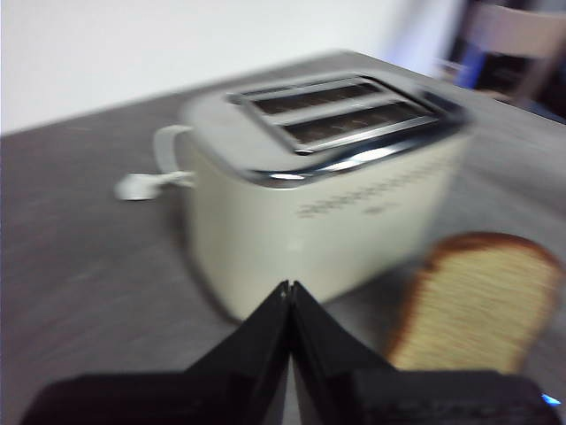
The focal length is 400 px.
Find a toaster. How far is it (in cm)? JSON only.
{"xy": [317, 174], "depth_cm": 27.4}
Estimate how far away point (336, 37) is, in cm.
111.1
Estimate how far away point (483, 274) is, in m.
0.297
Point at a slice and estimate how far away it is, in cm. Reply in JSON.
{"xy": [482, 298], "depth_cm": 30.8}
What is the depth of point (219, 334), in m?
0.377
